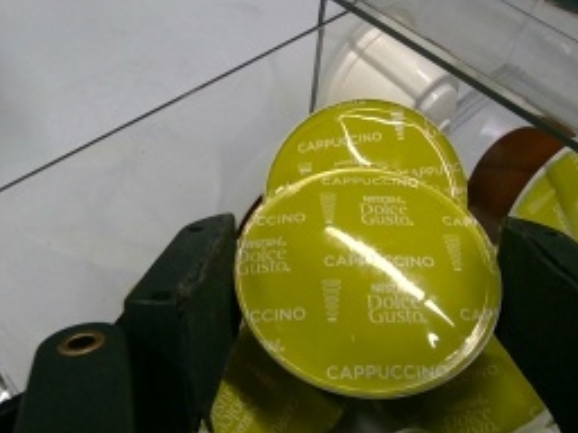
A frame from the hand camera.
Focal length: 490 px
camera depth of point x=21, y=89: 27.4 centimetres
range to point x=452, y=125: 16.0 centimetres
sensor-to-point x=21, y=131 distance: 25.6 centimetres
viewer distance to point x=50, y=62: 28.9 centimetres
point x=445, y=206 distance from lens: 9.2 centimetres
